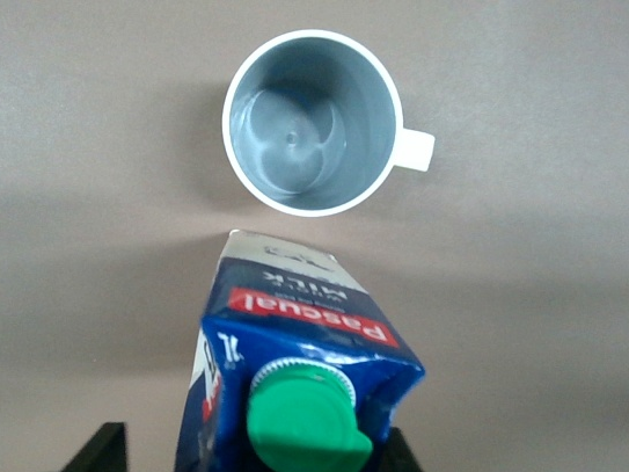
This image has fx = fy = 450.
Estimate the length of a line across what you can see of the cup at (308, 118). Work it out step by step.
True size ~ 8.1 cm
Edge pixels: (259, 47), (363, 199)
Apparent size = sqrt((363 - 259)**2 + (199 - 47)**2) = 184 px
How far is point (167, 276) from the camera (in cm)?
31.4
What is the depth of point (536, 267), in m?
0.33
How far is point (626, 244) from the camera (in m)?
0.33
